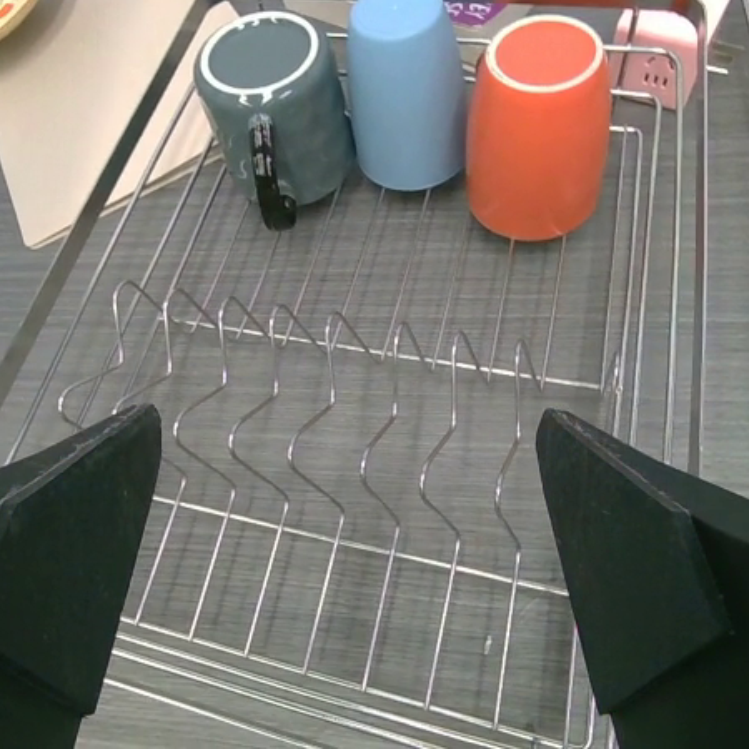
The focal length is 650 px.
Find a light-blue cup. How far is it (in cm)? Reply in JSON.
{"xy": [406, 84], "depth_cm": 36.5}
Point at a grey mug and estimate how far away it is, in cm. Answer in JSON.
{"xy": [268, 94], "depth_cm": 36.3}
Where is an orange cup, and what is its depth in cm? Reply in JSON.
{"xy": [538, 124], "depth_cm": 32.6}
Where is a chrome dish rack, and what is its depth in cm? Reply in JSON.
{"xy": [373, 431], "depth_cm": 38.4}
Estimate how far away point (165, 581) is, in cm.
35.9
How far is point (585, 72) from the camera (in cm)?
31.4
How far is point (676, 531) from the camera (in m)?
0.084
